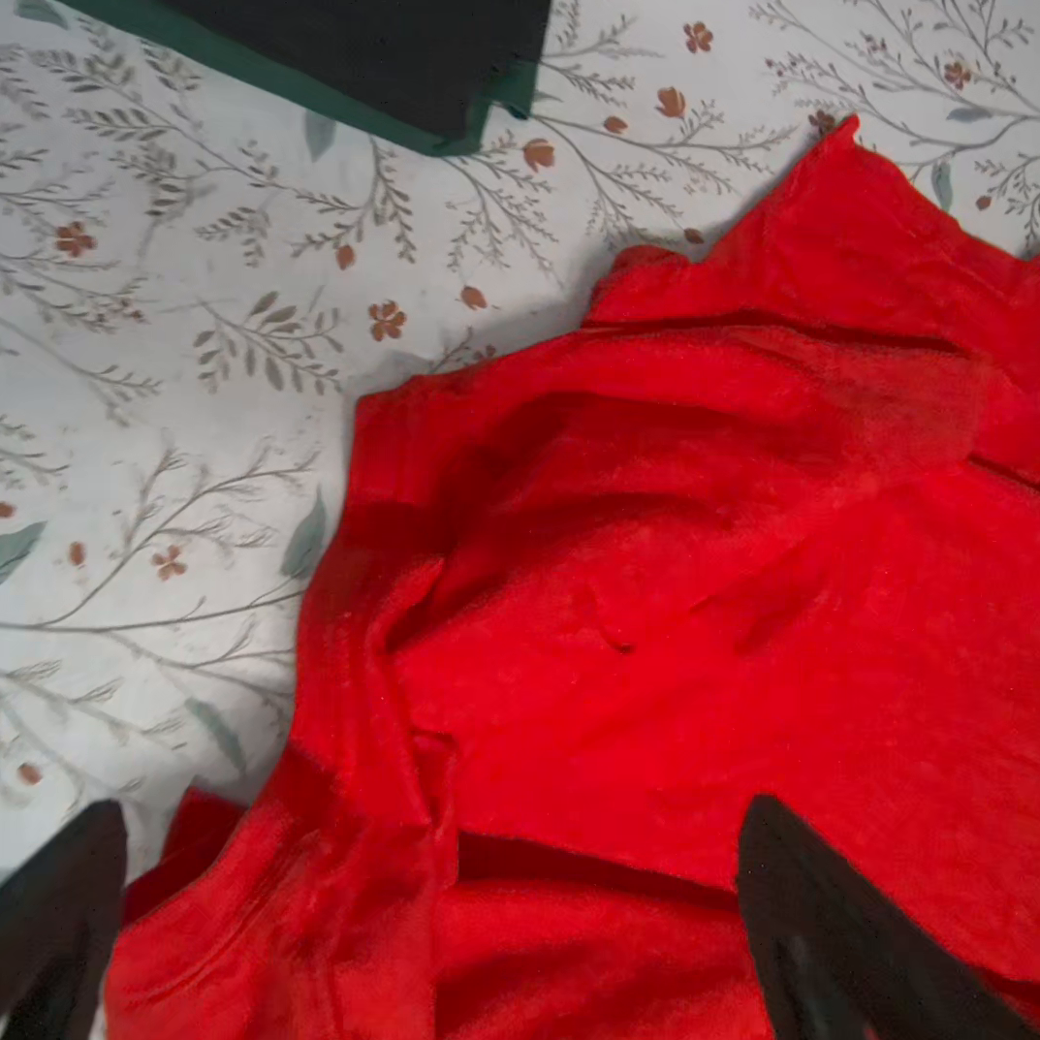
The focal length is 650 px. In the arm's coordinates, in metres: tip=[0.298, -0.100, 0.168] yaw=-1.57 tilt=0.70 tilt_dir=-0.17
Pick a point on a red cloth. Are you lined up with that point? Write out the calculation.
Red cloth: pixel (787, 538)
Where the gripper would land if lowered vertically: (369, 719)
Error right in the picture: about 0.149 m
Error up in the picture: about 0.055 m
Picture right, in the arm's axes = (cos(yaw), sin(yaw)) = (cos(-1.57), sin(-1.57)) = (0.001, -1.000)
Picture up, in the arm's axes = (-sin(yaw), cos(yaw)) = (1.000, 0.001)
Move = error right * picture right + error up * picture up = 0.149 * (0.001, -1.000) + 0.055 * (1.000, 0.001) = (0.055, -0.149) m
New position = tip + move = (0.298, -0.100) + (0.055, -0.149) = (0.353, -0.249) m
Length of the move = sqrt(0.055^2 + (-0.149)^2) = 0.159 m
Lined up (within 0.02 m)? 0.159 >= 0.02, so no
